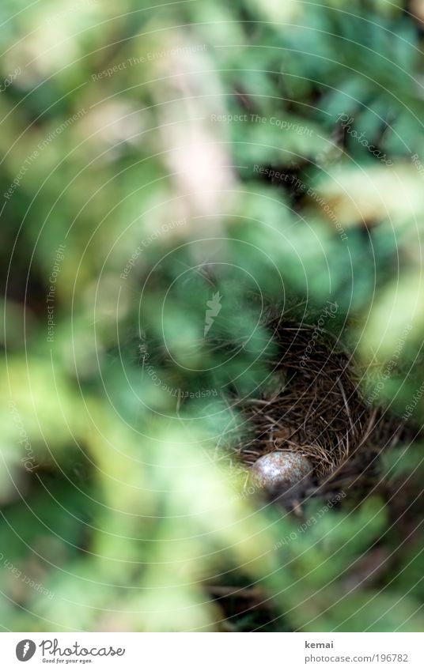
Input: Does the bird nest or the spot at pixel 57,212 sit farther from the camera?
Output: The bird nest.
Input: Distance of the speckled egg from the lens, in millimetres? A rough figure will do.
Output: 469 mm.
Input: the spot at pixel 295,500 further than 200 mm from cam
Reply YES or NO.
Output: YES.
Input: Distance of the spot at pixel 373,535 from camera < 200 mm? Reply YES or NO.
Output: NO.
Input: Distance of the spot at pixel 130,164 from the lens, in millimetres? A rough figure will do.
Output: 398 mm.
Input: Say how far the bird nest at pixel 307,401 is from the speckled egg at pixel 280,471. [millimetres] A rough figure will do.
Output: 39 mm.
